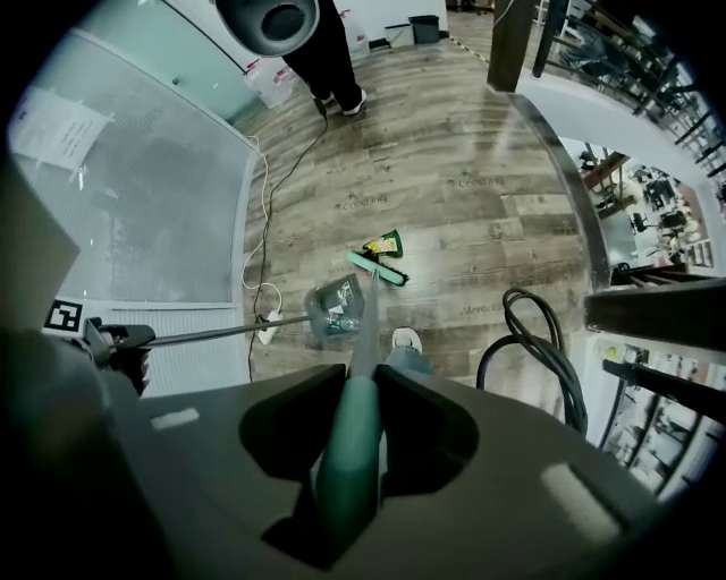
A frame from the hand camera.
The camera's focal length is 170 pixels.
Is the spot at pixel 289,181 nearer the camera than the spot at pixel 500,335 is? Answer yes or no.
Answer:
no
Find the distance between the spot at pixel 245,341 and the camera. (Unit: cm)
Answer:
104.4
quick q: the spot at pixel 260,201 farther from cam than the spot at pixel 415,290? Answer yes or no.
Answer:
yes
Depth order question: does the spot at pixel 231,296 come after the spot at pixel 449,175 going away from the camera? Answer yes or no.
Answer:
yes
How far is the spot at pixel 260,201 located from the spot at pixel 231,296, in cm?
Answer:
71.8
